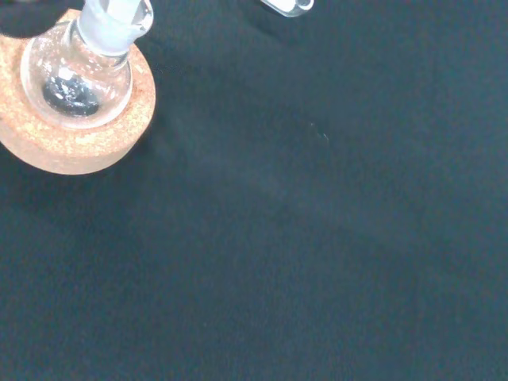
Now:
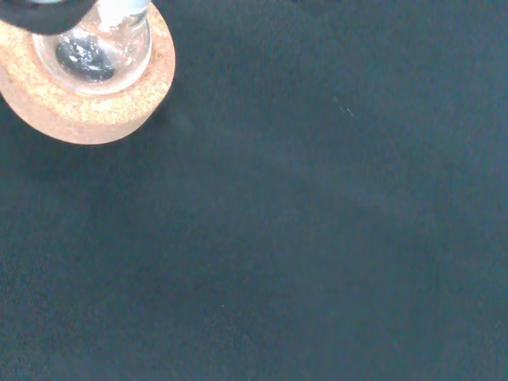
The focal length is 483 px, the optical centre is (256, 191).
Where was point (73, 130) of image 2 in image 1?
[59, 162]
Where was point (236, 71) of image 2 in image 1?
[216, 101]
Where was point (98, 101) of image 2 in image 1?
[82, 136]
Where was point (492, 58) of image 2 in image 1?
[465, 81]
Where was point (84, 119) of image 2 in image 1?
[69, 152]
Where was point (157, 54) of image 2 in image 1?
[138, 90]
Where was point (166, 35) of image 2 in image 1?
[146, 72]
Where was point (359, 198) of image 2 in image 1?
[337, 218]
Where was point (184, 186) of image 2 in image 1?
[166, 211]
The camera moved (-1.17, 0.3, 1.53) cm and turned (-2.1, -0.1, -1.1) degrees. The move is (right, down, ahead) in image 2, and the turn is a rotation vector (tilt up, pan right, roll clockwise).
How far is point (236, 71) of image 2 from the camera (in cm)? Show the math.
In image 1: (216, 101)
Lens distortion: small
With the camera's turn undone = (216, 101) rotated by (2.1, 0.1, 1.1) degrees = (218, 82)
Shift in x = 218 - 236 = -18 px
Pixels from centre = 218 - 256 = -38 px
Depth = (focal length * move right - pixels from centre * move ahead) / shift = (483 * (-1.17) - (-38) * 1.53) / (-18) = (-565.11 - (-58.14)) / (-18) = -506.97 / (-18) = 28.2 cm
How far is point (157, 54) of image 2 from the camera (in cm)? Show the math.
In image 1: (138, 90)
Lens distortion: small
With the camera's turn undone = (138, 90) rotated by (2.1, 0.1, 1.1) degrees = (140, 69)
Shift in x = 140 - 157 = -17 px
Pixels from centre = 140 - 256 = -116 px
Depth = (focal length * move right - pixels from centre * move ahead) / shift = (483 * (-1.17) - (-116) * 1.53) / (-17) = (-565.11 - (-177.48)) / (-17) = -387.63 / (-17) = 22.8 cm
